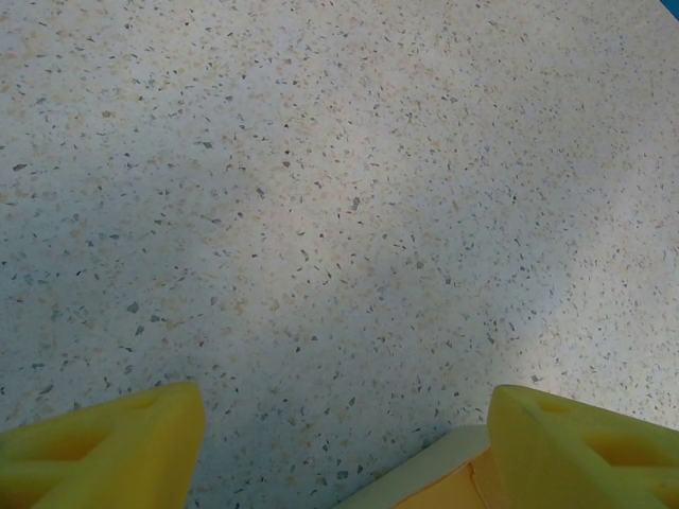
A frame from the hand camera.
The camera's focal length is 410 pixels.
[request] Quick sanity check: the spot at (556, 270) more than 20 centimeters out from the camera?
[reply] yep
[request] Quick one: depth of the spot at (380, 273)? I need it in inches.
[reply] 7.8 inches.
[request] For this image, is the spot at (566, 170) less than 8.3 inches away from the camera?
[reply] nope
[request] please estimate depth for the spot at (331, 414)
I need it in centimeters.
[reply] 17.1 centimeters, roughly.
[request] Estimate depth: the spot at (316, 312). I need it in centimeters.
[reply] Around 18.2 centimeters.
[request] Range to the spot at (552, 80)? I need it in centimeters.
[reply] Close to 29.0 centimeters.
